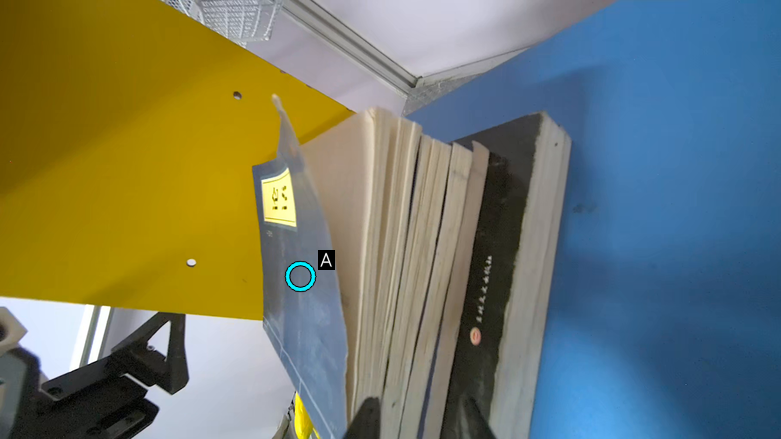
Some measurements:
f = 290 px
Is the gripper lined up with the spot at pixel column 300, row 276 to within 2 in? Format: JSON {"value": false}
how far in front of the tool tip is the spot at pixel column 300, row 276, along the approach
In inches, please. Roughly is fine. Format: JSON {"value_in": 3}
